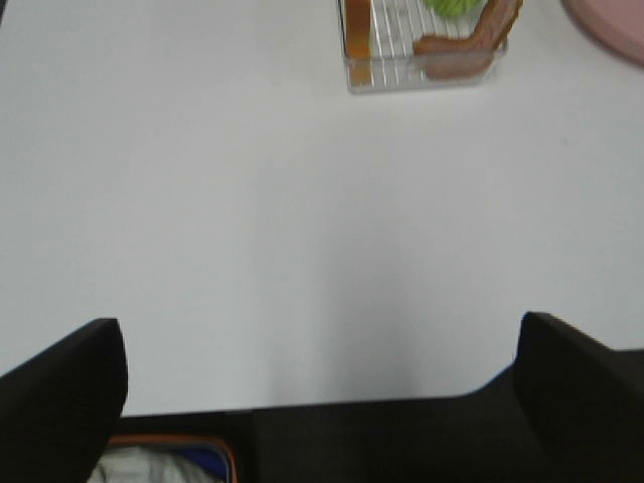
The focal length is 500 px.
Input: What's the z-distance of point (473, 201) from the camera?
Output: approx. 39.4 cm
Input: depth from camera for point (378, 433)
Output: approx. 33.4 cm
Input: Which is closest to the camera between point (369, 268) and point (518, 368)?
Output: point (518, 368)
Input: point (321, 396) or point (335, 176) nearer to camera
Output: point (321, 396)
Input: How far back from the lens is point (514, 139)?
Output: approx. 41.7 cm
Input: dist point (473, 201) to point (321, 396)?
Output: approx. 18.9 cm
